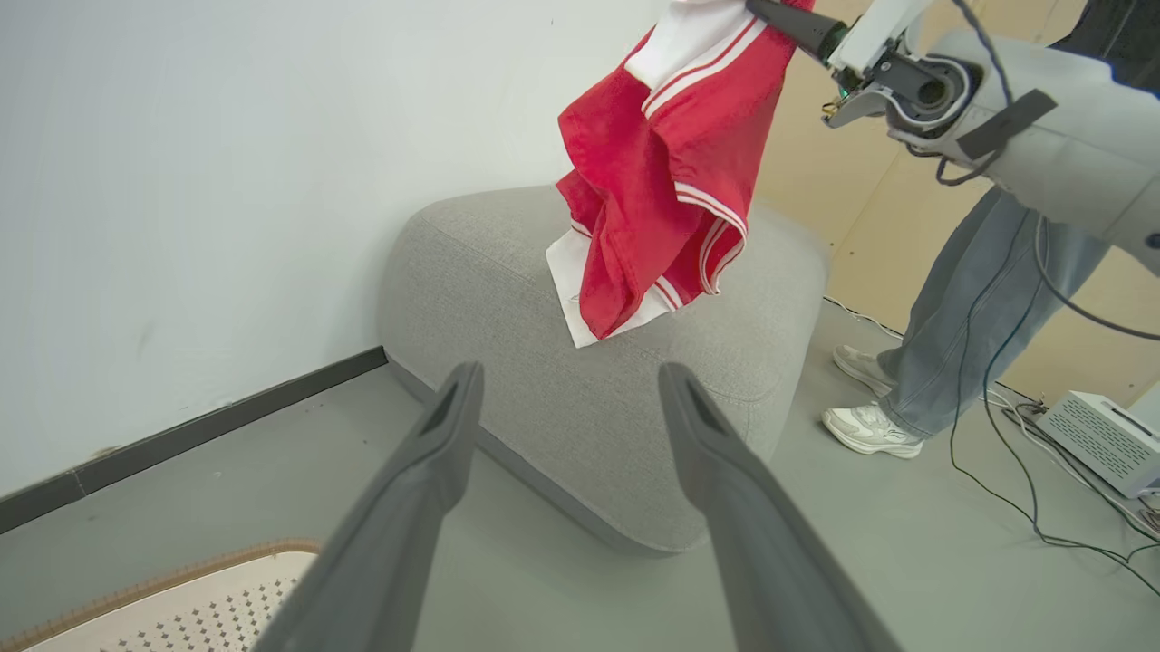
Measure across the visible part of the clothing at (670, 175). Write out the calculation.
Physical size ~ 16.1 cm
Opposite edges: (566, 149), (752, 197)
Size in pixels = sqrt((752 - 566)**2 + (197 - 149)**2) = 192 px
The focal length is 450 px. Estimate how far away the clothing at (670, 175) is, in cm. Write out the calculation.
Distance from the camera = focal length * physical size / size in pixels = 450 * 16.1 / 192 = 37.7 cm
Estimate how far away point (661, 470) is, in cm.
46.3
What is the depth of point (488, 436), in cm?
61.4
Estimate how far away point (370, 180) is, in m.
0.584
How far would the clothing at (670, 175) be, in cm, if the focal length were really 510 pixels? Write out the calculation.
Distance from the camera = focal length * physical size / size in pixels = 510 * 16.1 / 192 = 42.8 cm
